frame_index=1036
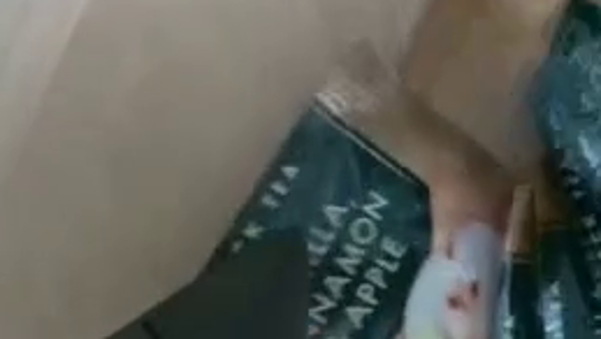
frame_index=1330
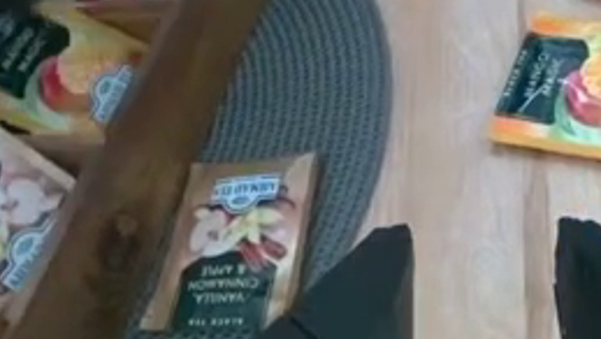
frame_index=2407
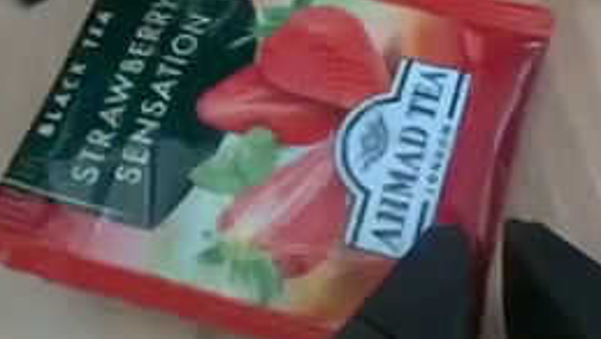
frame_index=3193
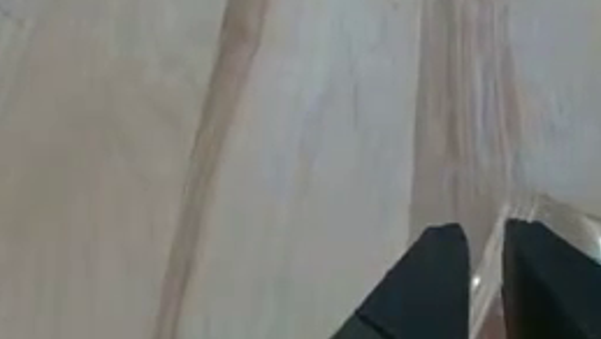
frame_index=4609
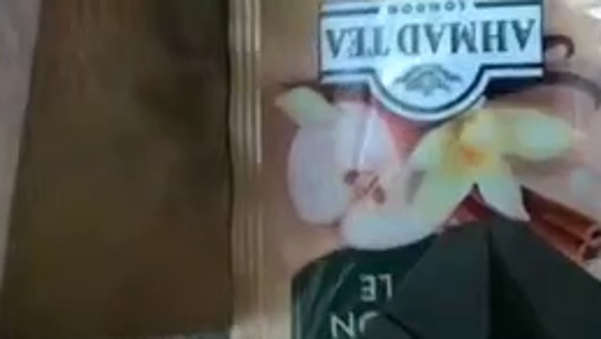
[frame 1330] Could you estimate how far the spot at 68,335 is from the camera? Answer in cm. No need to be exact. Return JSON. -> {"result_cm": 30}
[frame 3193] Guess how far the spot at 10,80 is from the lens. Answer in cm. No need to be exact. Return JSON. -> {"result_cm": 18}
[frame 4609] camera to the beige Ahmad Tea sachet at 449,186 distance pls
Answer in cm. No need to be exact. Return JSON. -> {"result_cm": 11}
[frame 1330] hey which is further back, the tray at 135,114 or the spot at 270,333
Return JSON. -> {"result": "tray at 135,114"}
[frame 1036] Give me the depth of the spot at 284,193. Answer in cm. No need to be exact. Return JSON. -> {"result_cm": 12}
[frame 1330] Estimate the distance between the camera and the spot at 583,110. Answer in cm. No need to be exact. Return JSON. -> {"result_cm": 28}
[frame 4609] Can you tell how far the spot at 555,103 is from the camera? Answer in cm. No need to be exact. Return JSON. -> {"result_cm": 11}
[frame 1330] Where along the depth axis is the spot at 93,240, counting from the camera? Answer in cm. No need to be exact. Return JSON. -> {"result_cm": 31}
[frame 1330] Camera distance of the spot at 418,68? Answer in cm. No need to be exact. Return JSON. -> {"result_cm": 33}
